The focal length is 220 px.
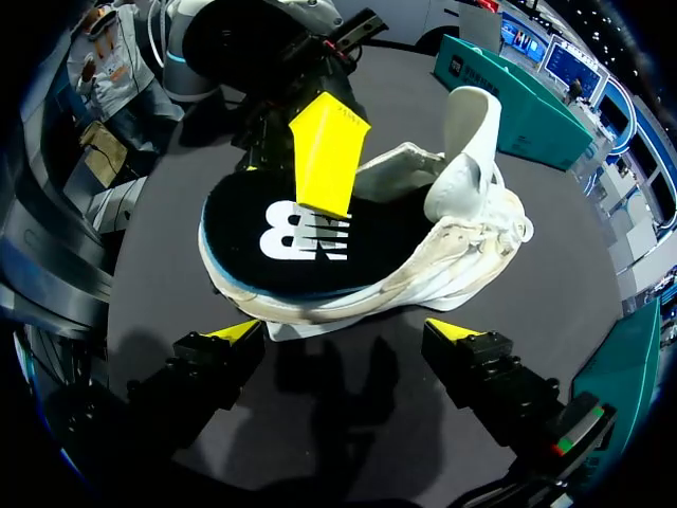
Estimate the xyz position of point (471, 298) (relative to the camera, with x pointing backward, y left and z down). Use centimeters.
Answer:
(-19.5, -12.9, 5.6)

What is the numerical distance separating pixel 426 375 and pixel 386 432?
6.3 cm

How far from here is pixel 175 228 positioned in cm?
21.2

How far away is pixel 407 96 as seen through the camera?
0.368m

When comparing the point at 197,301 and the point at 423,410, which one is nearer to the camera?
the point at 423,410

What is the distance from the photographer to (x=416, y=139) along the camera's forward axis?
0.299 meters

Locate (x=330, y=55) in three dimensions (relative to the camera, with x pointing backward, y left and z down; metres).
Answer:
(-0.089, 0.007, -0.101)

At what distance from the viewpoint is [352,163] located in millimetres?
79

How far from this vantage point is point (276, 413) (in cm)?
14.2

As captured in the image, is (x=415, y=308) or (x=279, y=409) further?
(x=415, y=308)

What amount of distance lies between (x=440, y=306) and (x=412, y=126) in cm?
28.0

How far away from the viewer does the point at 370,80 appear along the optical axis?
0.392 meters

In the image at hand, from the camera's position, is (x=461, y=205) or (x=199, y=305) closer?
(x=461, y=205)

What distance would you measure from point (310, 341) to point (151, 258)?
0.209 m

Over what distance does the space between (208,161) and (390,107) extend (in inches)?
12.20

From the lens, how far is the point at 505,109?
0.273 metres

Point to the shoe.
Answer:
[455, 243]

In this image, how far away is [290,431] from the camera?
13.5 centimetres
